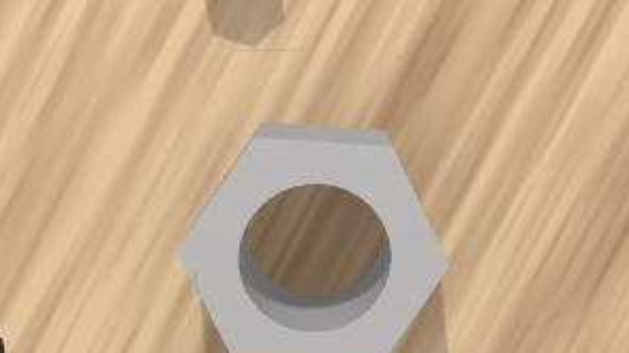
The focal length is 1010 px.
Prompt: Work out how far the surface at (185, 7) is from the nut at pixel (292, 317).
A: 57 millimeters
B: 37 millimeters
Response: A

Prompt: Determine the distance from the surface at (225, 11) to the surface at (465, 313).
A: 71 millimeters
B: 39 millimeters
Response: A

Prompt: Guess how far the nut at pixel (292, 317) is from the lens.
A: 464 millimeters
B: 284 millimeters
C: 175 millimeters
D: 756 millimeters
Response: C

Prompt: Could you estimate how far the surface at (185, 7) is from the camera?
A: 861 millimeters
B: 180 millimeters
C: 394 millimeters
D: 82 millimeters
Response: B

Prompt: What's the distance to the surface at (484, 232) from the camera position?
A: 23 millimeters
B: 46 millimeters
C: 93 millimeters
D: 187 millimeters
Response: D

Prompt: Could you estimate how far the surface at (441, 125) is from the camera?
A: 183 millimeters
B: 44 millimeters
C: 90 millimeters
D: 373 millimeters
Response: A

Prompt: Find the distance between the surface at (456, 349) and the camera.
A: 298 millimeters
B: 191 millimeters
Response: B

Prompt: In this photo, does the surface at (225, 11) lie less than 300 millimeters from the point the shot was taken from?
A: No
B: Yes
Response: B

